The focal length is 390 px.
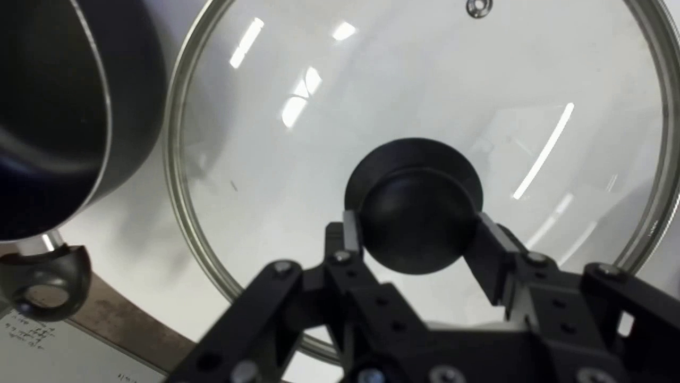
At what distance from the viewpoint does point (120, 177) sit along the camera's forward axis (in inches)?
12.01

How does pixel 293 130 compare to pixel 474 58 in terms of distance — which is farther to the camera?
pixel 293 130

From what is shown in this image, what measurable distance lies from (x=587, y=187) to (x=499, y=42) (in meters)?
0.16

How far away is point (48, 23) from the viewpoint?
330 millimetres

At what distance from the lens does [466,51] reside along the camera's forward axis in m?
0.31

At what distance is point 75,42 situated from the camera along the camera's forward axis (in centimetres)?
33.5

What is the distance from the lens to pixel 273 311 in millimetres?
98

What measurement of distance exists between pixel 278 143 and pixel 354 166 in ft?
0.24

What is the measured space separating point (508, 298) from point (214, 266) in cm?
16.5

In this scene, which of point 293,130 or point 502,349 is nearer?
point 502,349

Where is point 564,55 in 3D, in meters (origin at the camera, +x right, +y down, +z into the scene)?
(0.176, -0.107, 0.306)

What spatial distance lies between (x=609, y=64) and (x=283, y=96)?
263 mm

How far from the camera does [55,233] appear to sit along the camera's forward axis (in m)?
0.31

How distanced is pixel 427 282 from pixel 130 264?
321 mm

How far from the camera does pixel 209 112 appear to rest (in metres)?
0.35

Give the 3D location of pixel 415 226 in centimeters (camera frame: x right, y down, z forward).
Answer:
(3.0, 1.4, 15.7)

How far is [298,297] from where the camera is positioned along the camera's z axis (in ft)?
0.37

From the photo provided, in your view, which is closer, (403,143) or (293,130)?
(403,143)

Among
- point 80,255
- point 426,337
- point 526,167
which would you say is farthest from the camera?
point 526,167

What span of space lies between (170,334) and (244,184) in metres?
1.31

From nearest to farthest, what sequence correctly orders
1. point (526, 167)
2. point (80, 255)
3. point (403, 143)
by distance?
point (403, 143) < point (80, 255) < point (526, 167)

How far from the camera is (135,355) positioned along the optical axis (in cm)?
149.2

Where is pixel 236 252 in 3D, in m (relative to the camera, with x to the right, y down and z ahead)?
(-0.110, 0.063, 0.411)
